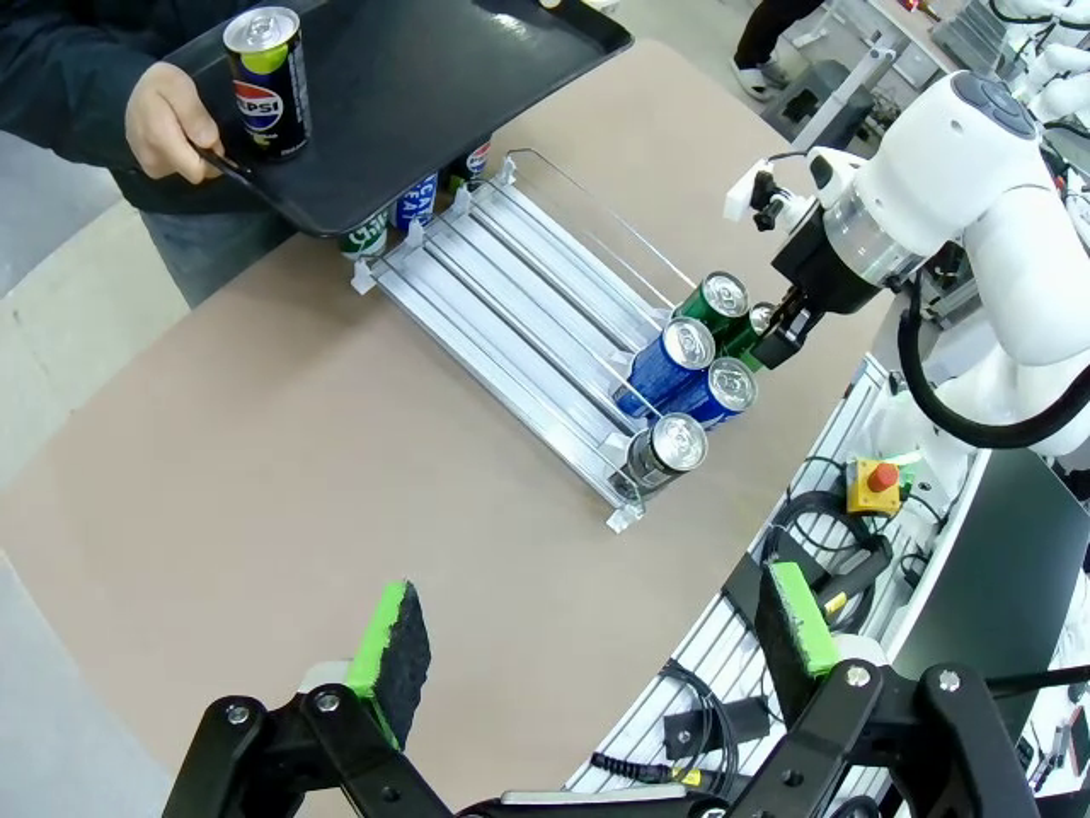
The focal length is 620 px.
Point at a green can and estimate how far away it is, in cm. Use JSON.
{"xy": [717, 302], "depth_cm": 56.0}
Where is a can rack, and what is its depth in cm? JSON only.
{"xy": [547, 316], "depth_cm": 66.4}
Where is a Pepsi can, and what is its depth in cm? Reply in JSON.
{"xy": [263, 38], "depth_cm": 33.7}
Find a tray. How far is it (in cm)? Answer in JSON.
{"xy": [414, 80], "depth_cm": 50.8}
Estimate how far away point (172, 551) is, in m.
0.490
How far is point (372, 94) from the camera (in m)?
0.492
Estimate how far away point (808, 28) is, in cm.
270.3
